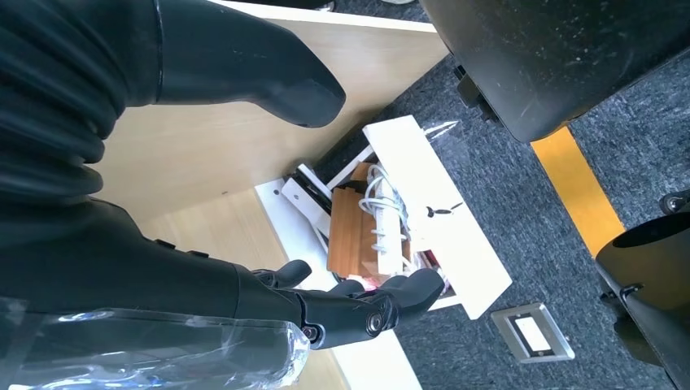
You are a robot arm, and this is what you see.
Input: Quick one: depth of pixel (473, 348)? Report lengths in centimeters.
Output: 76 centimeters
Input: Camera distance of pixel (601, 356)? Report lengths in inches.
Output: 24 inches
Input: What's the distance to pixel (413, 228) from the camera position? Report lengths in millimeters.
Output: 593 millimeters
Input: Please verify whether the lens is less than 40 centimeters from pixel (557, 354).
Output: no
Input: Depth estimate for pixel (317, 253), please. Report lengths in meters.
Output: 0.77 meters
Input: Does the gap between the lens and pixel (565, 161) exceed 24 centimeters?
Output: yes
